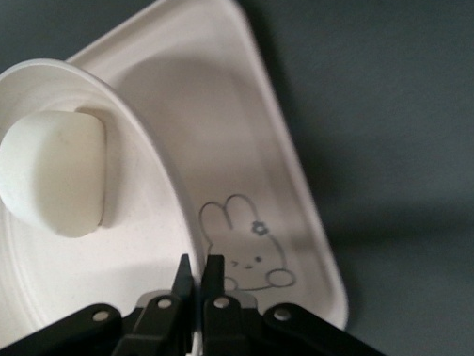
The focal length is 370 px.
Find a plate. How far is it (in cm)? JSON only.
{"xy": [39, 275], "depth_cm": 23.3}
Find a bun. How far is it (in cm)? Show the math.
Position in the image: (57, 172)
Edge pixels: (50, 111), (50, 232)
Size in pixels = 232 - 111 = 121 px
True size: about 5.7 cm
Depth = focal length * true size / size in pixels = 370 * 5.7 / 121 = 17.4 cm
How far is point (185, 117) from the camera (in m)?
0.232
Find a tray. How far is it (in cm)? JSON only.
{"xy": [226, 142], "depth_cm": 22.3}
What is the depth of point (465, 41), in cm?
16.3
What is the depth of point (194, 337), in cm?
13.3
